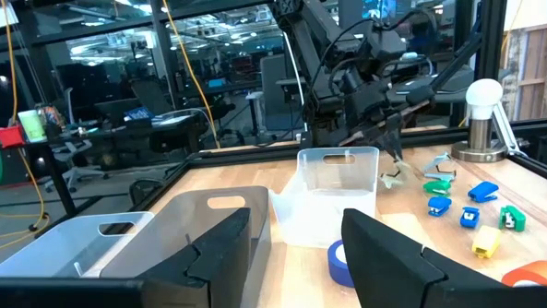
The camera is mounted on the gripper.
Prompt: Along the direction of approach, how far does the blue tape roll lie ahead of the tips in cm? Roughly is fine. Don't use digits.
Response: nineteen centimetres

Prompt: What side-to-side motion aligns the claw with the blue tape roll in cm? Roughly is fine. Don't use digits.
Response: right: seven centimetres

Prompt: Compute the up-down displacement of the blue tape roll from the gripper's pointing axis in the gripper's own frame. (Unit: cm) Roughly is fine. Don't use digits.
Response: down: seventeen centimetres

